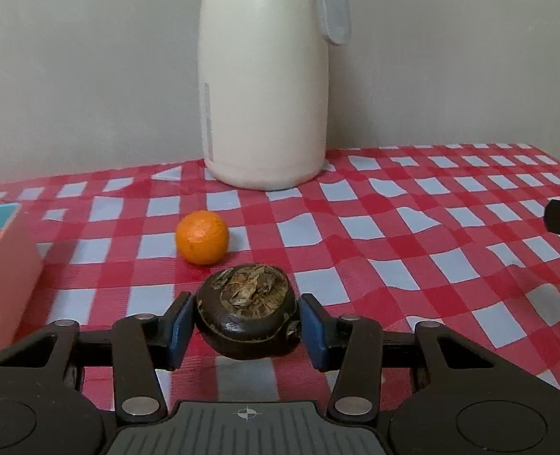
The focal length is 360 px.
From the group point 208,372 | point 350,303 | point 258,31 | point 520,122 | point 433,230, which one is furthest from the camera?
point 520,122

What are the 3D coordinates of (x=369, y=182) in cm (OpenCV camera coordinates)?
(9.2, -4.5, 36.4)

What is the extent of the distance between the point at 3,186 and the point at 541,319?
562 millimetres

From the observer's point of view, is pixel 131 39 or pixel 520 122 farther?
pixel 520 122

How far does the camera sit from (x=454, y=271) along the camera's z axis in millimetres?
249

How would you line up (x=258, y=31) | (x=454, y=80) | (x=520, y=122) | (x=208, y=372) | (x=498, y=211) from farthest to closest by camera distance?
(x=520, y=122) > (x=454, y=80) > (x=498, y=211) > (x=258, y=31) > (x=208, y=372)

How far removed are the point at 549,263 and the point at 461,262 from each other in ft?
0.314

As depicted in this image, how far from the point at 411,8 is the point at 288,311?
45.7 cm

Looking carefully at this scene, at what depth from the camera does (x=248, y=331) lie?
0.129 meters

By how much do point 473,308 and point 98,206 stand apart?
0.330 m

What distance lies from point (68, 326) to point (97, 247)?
0.200m

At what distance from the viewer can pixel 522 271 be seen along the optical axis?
24.2 centimetres

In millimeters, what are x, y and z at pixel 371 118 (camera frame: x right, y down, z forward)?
(128, -149, 477)

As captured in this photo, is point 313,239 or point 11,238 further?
point 313,239

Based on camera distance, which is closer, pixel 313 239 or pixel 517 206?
pixel 313 239

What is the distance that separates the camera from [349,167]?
397 mm

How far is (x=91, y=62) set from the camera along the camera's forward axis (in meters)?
0.363

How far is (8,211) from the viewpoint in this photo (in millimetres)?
207

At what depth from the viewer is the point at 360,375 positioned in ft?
0.248

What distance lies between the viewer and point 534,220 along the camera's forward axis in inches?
12.20

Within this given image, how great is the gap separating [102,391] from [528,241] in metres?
0.352

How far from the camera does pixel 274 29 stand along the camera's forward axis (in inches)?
10.55

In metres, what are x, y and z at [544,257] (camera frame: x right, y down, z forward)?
(0.236, 0.028, 0.259)
